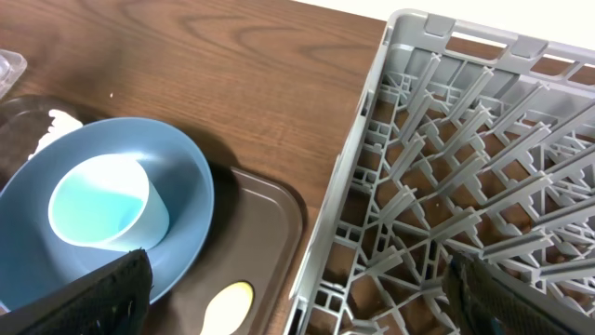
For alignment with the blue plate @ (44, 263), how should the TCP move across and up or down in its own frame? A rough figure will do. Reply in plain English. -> It's 24 centimeters to the left and 13 centimeters down in the gripper's frame.
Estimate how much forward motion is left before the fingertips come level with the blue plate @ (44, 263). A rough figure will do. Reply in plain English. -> Something like 15 centimeters.
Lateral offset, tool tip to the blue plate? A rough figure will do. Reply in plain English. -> Looks like 24 centimeters to the left.
